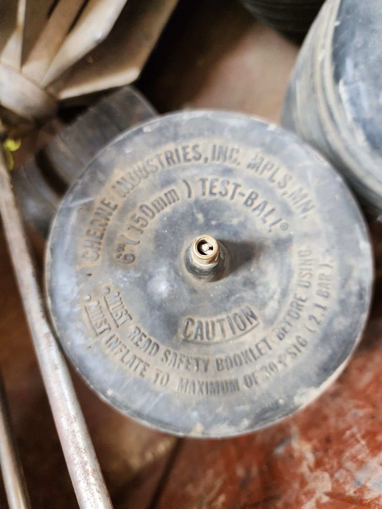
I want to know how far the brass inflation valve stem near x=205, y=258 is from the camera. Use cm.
It's 22 cm away.
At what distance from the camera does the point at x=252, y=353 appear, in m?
It's about 0.24 m away.
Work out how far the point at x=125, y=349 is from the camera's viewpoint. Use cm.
Roughly 24 cm.
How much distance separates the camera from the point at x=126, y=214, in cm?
Looks like 25 cm.
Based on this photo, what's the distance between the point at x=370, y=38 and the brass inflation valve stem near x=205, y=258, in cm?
Roughly 10 cm in a straight line.
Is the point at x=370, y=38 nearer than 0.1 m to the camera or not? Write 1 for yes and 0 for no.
0
